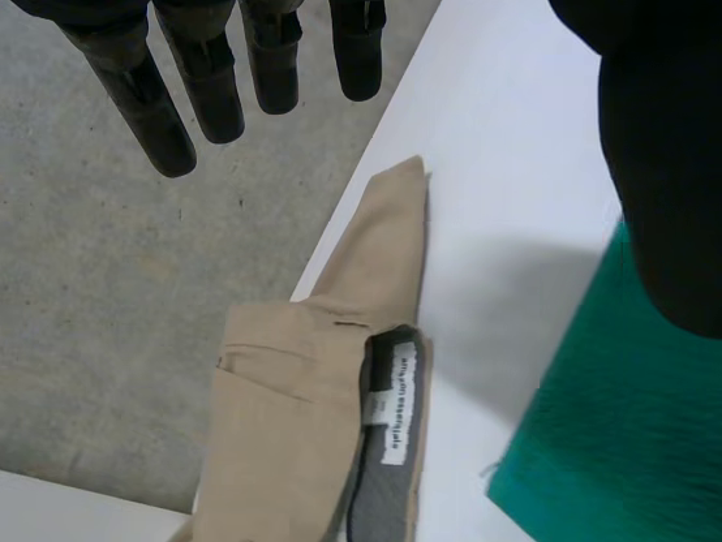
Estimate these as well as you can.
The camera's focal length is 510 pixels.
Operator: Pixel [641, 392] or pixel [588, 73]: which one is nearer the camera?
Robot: pixel [641, 392]
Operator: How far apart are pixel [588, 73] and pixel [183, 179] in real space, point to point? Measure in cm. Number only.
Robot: 41.3
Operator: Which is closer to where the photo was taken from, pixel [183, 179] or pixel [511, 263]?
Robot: pixel [511, 263]
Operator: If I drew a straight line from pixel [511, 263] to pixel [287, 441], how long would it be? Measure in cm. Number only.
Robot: 16.2
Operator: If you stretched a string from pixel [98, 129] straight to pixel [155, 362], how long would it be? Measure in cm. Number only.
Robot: 25.1
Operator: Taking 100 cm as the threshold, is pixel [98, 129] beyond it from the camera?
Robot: no
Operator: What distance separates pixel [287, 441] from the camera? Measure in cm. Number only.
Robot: 29.6
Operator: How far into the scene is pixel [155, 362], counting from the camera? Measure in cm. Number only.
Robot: 57.0
